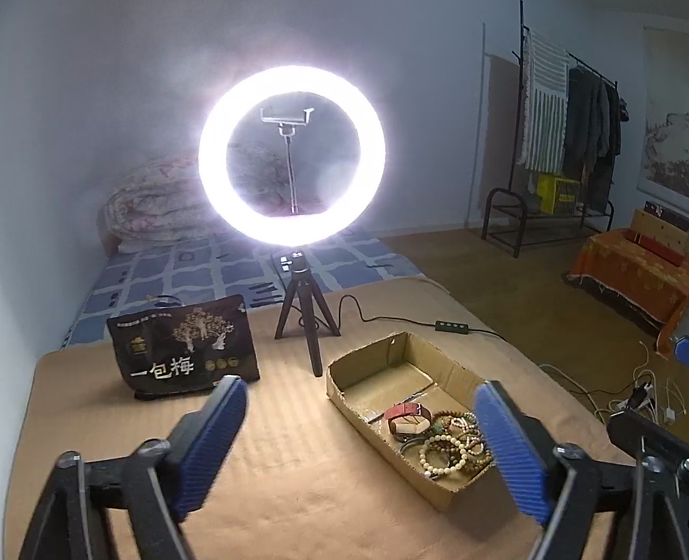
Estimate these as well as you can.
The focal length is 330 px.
Could you estimate how far the small tripod at <309, 315> is from the camera?
A) 53.5 cm B) 166.3 cm C) 94.4 cm
A)
How far is the shallow cardboard box at <357, 379> from me, looking through this camera?
A) 131.2 cm B) 51.2 cm C) 82.0 cm D) 32.0 cm
B)
depth from camera for pixel <502, 549>
A) 24.8 cm B) 36.9 cm
A)
camera to the black snack bag at <187, 352> distance pls
A) 47.0 cm B) 81.4 cm C) 27.1 cm D) 141.0 cm
A)
Which of the two, the red-strapped watch at <406, 412> or pixel <187, 206>, is further from the camera?
A) the red-strapped watch at <406, 412> B) pixel <187, 206>
B)
If you measured straight from the black snack bag at <187, 352> to the shallow cardboard box at <357, 379> with a ruler, what would you get?
A) 55.4 cm B) 27.8 cm
B)
